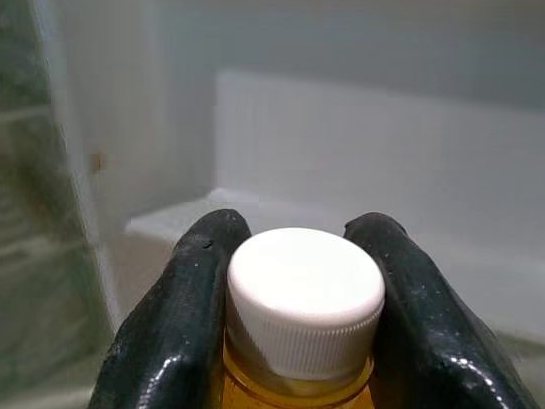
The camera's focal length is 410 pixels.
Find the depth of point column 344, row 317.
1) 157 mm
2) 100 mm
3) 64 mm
3)
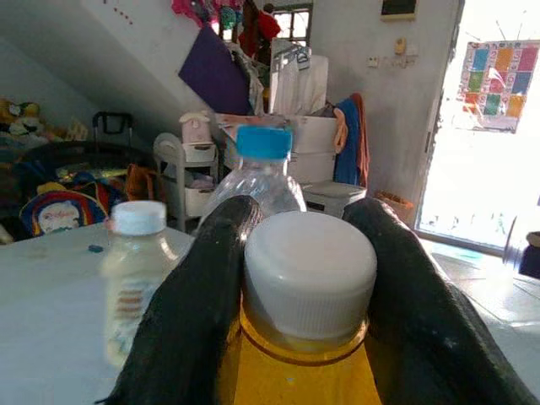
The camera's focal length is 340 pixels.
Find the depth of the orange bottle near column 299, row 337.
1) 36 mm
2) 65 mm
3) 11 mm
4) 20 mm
2)
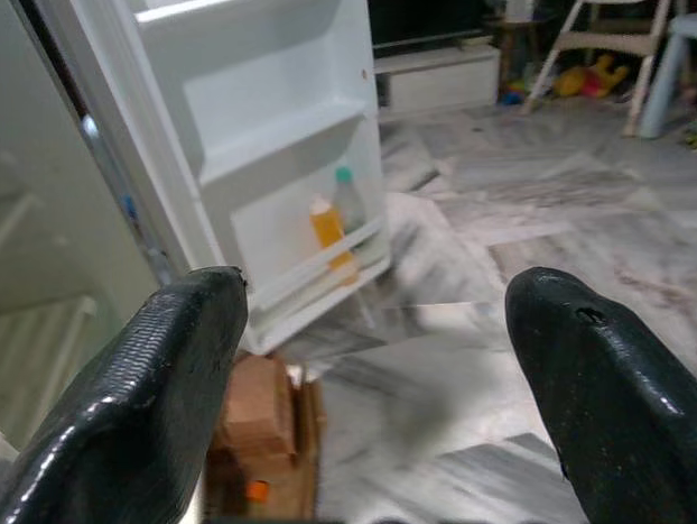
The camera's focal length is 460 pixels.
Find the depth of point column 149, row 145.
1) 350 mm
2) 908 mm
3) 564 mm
3)
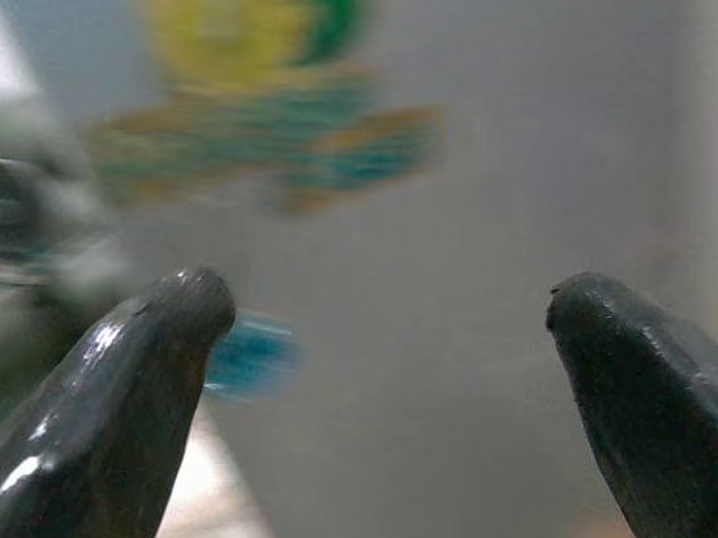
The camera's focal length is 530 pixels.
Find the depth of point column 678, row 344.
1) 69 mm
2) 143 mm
1)
